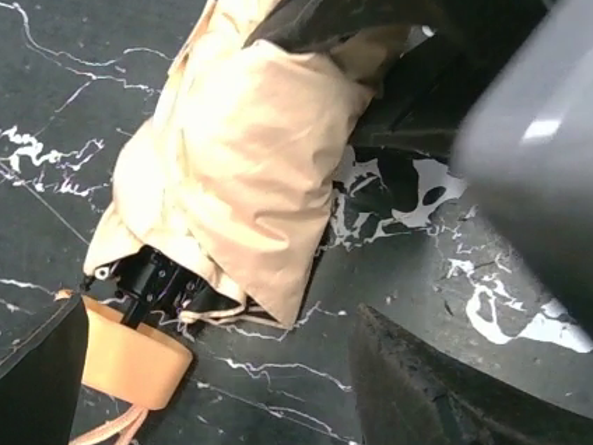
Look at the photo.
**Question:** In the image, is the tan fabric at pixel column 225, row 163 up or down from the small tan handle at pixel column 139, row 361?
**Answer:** Up.

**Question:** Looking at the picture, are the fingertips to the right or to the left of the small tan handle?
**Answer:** Right.

